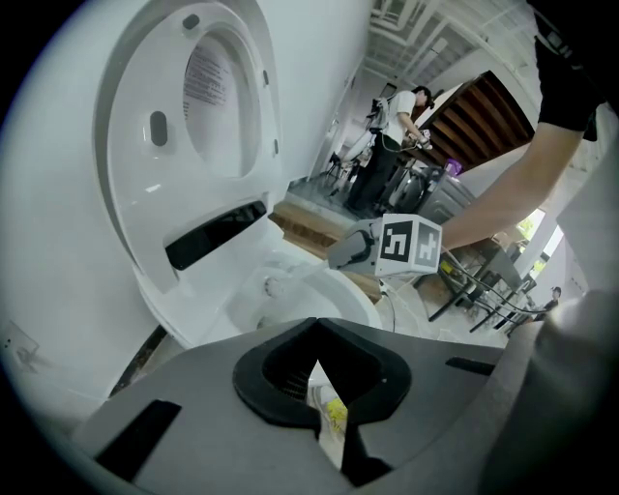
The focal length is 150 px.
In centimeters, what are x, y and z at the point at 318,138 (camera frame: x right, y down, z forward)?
(5.7, -134.8, 159.0)

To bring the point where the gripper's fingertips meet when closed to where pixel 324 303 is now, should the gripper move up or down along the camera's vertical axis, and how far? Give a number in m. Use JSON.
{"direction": "down", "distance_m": 0.148}

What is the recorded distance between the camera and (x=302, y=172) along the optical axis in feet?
5.41

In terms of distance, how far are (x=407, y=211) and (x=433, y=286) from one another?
0.97m

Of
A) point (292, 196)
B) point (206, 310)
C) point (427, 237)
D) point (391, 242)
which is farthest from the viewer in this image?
point (292, 196)

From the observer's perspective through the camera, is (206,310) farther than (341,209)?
No

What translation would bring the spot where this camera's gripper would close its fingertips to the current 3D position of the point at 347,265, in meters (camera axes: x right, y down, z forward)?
(0.060, -0.014, 0.179)

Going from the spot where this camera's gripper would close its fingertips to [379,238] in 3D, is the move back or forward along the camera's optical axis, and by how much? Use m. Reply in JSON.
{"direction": "forward", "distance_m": 0.117}

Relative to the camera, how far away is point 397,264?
168 millimetres

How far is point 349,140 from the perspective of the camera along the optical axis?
3602mm

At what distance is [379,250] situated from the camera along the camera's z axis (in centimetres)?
20.2

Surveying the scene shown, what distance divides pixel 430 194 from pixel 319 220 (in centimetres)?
109.7

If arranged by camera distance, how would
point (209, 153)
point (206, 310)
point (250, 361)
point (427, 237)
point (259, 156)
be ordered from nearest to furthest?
point (250, 361) → point (427, 237) → point (206, 310) → point (209, 153) → point (259, 156)

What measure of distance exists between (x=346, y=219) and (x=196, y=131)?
135.8cm

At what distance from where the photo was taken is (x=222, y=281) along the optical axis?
0.25 meters

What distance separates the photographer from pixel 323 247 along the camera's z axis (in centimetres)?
118.1

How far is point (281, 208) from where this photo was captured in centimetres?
124.9

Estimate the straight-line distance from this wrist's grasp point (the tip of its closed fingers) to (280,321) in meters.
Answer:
0.47

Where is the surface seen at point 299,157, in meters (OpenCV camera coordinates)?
(-0.141, -0.852, 1.266)

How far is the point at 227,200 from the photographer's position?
0.24 meters

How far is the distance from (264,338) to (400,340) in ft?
0.25

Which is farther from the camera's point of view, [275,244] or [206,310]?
[275,244]

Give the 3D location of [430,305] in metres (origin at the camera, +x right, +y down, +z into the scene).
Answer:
(1.250, 0.635, 1.258)

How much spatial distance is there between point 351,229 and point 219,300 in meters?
0.30

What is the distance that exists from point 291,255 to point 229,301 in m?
0.25

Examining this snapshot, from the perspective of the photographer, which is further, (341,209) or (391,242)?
(341,209)

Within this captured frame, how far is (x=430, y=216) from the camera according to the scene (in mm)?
1214
